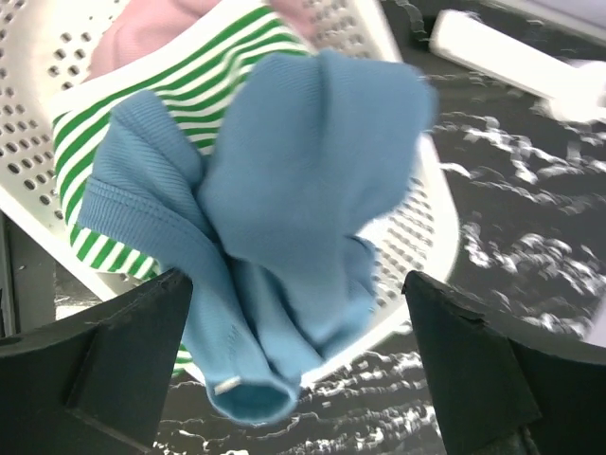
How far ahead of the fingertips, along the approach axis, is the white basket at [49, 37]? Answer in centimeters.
Still 17.1 cm.

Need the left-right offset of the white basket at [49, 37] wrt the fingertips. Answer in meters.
From here, 0.168 m left.

